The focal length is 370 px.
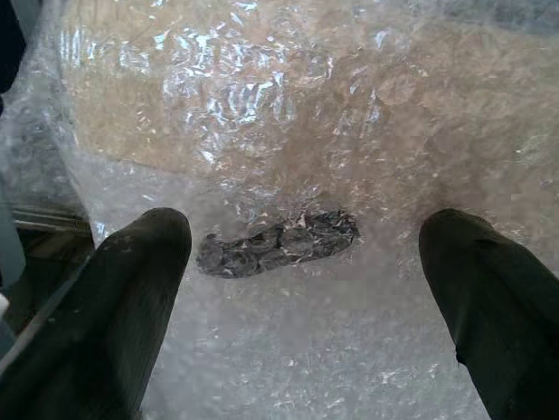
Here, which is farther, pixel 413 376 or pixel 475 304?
pixel 413 376

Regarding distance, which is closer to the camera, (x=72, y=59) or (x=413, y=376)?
(x=72, y=59)

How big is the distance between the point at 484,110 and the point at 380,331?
0.081 metres

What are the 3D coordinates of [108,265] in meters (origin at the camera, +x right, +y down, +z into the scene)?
(-0.031, 0.010, 0.066)

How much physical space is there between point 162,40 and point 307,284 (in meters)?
0.084

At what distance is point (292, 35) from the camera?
0.086 metres

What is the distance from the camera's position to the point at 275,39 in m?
0.087

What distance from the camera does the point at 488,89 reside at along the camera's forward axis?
8.8 cm

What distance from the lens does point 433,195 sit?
0.099m

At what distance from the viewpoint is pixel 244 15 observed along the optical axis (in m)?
0.087

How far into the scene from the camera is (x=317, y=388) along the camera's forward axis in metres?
0.152

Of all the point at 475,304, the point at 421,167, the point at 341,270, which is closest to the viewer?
the point at 475,304

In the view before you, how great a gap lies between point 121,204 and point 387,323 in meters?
0.097

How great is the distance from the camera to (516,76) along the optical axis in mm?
86

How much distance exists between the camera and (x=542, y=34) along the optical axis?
8.2 cm

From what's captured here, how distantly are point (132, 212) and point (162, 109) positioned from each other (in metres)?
0.035

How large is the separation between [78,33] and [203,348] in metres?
0.118

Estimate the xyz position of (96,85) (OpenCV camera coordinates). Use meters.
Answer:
(-0.052, -0.035, 0.103)

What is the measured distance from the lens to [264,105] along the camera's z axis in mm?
91

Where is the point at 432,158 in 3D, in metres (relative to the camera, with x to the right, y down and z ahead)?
(0.040, -0.013, 0.094)

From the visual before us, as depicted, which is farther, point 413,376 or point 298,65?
point 413,376

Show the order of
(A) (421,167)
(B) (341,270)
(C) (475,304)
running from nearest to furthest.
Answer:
(C) (475,304)
(A) (421,167)
(B) (341,270)

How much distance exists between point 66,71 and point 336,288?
10.6 cm
